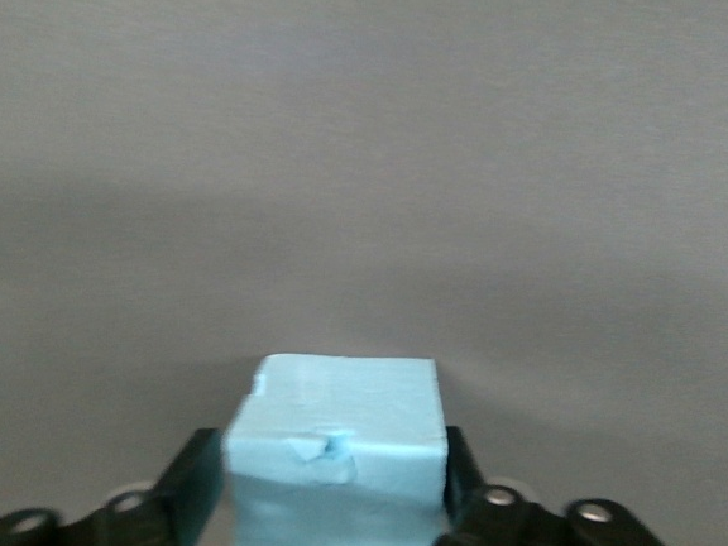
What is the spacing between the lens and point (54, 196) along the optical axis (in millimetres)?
174

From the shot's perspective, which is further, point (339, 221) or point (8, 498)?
point (8, 498)

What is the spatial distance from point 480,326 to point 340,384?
55mm

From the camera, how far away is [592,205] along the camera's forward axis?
0.164 m

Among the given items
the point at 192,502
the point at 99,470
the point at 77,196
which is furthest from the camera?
the point at 99,470

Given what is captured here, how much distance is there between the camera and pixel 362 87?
16.1 centimetres

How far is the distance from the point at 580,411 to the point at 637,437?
0.080ft

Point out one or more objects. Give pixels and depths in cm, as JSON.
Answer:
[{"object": "blue block", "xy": [335, 460], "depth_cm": 12.9}]

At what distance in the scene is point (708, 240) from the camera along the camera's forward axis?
0.165 meters

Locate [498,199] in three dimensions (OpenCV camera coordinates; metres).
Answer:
(0.045, -0.025, 0.166)

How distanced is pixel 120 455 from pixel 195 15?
168 millimetres

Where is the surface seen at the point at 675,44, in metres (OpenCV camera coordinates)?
(0.096, -0.071, 0.153)

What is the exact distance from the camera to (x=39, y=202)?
17.5 cm

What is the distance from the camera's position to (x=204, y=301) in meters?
0.180

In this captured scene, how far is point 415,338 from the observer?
178 millimetres

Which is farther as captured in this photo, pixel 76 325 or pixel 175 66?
pixel 76 325

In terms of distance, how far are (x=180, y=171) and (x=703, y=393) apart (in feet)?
0.667

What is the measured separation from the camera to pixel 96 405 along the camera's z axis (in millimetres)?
191
